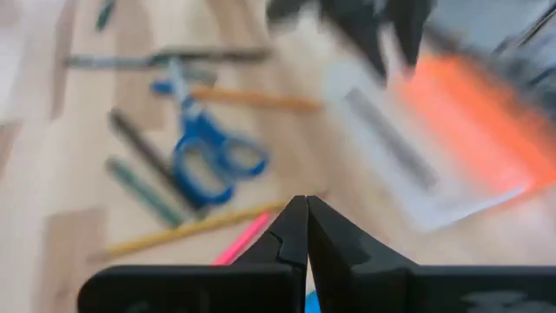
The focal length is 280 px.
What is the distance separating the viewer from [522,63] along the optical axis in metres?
2.682

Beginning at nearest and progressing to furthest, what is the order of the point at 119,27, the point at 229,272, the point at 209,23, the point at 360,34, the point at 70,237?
the point at 229,272, the point at 70,237, the point at 360,34, the point at 119,27, the point at 209,23

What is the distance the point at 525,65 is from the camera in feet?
8.770

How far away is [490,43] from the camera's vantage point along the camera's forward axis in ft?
9.118

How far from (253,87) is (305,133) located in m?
0.090

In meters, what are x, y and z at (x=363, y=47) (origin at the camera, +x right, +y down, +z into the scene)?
(0.071, -0.093, 0.235)

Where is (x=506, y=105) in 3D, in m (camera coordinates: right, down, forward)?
(0.323, -0.075, 0.396)

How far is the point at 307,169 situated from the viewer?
0.280m

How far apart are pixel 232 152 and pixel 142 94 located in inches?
4.73

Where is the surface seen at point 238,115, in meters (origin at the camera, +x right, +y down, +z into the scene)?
(-0.044, -0.048, 0.309)

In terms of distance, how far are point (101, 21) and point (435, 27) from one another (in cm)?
57.4

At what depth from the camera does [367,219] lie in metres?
0.258

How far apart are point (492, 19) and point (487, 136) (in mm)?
3813

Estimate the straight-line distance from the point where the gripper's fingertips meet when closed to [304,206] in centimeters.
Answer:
1.5

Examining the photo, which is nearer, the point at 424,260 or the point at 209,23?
the point at 424,260

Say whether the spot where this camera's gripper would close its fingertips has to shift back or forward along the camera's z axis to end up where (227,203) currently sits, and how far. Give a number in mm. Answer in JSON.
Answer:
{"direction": "forward", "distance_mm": 130}

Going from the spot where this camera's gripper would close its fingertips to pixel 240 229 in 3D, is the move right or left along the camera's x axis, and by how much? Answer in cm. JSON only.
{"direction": "left", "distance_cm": 4.2}

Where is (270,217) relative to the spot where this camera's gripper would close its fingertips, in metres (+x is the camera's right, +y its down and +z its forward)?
(-0.018, 0.031, 0.128)

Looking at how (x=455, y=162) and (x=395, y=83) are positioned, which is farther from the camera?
(x=395, y=83)

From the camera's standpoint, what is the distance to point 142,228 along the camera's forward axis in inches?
8.32

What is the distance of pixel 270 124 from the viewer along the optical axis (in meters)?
0.309

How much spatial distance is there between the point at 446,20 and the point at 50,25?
140.15 inches

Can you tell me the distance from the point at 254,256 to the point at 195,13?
0.456 metres

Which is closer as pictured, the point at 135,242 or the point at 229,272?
the point at 229,272

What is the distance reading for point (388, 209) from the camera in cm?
27.0

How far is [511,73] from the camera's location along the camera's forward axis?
2619 mm

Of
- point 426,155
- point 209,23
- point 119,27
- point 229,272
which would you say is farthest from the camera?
point 209,23
